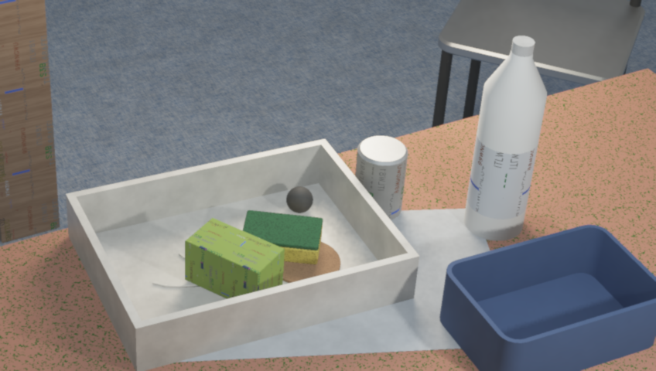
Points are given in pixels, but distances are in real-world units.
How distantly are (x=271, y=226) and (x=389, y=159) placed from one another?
0.195 meters

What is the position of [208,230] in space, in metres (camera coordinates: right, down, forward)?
(-0.162, 0.062, 1.846)

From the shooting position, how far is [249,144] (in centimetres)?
362.2

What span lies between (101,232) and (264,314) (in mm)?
318

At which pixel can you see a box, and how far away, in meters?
(231, 260), 1.797 meters

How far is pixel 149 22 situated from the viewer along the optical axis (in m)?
4.117

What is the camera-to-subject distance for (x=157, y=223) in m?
1.969

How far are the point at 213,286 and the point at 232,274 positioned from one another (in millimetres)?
46

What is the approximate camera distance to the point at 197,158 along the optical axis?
11.654 feet

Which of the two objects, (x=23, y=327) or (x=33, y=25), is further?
(x=33, y=25)

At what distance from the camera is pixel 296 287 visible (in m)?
1.762

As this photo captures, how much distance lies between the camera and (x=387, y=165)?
194.5 centimetres

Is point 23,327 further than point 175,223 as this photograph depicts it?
No

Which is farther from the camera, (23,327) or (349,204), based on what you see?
(349,204)

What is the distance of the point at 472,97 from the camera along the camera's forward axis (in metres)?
3.714

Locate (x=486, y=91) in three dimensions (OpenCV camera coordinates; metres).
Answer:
(0.219, -0.130, 1.881)

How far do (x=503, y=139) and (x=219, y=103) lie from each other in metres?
1.972

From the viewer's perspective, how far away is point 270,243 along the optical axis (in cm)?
183.1

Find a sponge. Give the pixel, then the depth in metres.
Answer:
[288,233], 1.911 metres
